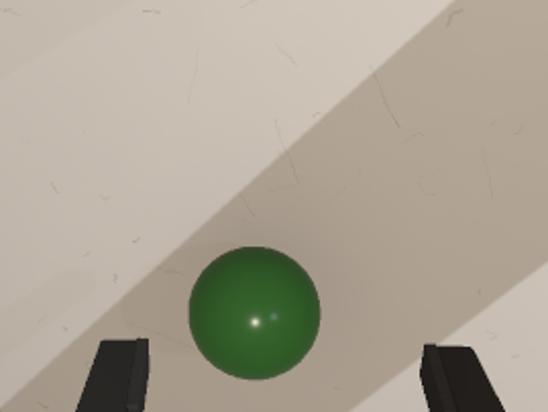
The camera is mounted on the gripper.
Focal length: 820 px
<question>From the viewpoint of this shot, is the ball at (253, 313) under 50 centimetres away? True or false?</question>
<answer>True</answer>
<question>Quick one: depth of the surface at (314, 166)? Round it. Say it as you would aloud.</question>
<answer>Twenty-six centimetres</answer>
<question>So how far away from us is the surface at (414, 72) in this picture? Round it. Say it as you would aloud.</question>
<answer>Twenty-five centimetres</answer>
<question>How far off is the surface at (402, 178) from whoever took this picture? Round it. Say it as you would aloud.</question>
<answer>Twenty-six centimetres</answer>
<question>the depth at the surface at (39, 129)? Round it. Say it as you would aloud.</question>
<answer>Twenty-seven centimetres</answer>
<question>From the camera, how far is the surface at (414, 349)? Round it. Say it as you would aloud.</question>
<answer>Twenty-nine centimetres</answer>
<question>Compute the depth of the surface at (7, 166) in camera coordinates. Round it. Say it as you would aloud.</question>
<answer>Twenty-eight centimetres</answer>
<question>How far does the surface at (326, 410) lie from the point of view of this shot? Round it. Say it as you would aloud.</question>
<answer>Thirty centimetres</answer>
